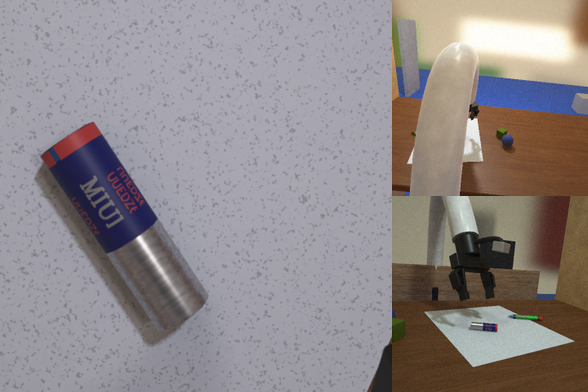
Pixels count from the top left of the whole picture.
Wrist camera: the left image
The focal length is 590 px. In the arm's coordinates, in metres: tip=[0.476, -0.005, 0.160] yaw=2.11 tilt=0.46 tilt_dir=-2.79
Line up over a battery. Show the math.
Battery: pixel (126, 227)
Where the gripper would land: (131, 290)
Error right in the picture: about -0.003 m
Error up in the picture: about 0.025 m
Picture right, in the arm's axes = (cos(yaw), sin(yaw)) = (cos(2.11), sin(2.11)) = (-0.513, 0.858)
Picture up, in the arm's axes = (-sin(yaw), cos(yaw)) = (-0.858, -0.513)
Move = error right * picture right + error up * picture up = -0.003 * (-0.513, 0.858) + 0.025 * (-0.858, -0.513) = (-0.020, -0.015) m
Target = tip + move = (0.476, -0.005) + (-0.020, -0.015) = (0.456, -0.020) m
Distance to move = sqrt((-0.020)^2 + (-0.015)^2) = 0.025 m
Already lined up (within 0.02 m)? 0.025 >= 0.02, so no
